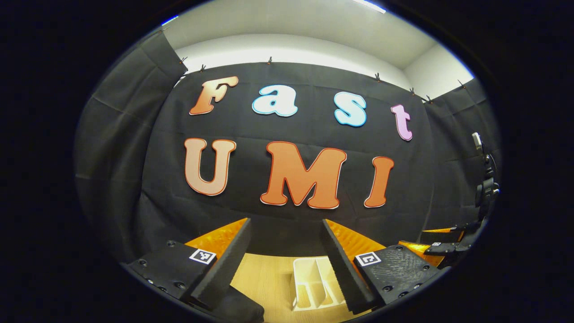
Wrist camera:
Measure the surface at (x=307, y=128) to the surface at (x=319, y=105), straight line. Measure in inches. Roughly 6.5 inches in a straight line.
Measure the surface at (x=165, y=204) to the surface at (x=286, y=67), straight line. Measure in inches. Roughly 48.2 inches in a straight line.
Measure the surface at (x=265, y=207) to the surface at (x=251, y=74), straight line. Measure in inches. Roughly 33.7 inches in a straight line.
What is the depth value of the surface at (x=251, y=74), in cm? That's 70.0 centimetres.
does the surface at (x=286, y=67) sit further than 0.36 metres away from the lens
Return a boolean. true
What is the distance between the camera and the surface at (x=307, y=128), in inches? Its depth is about 25.6 inches.
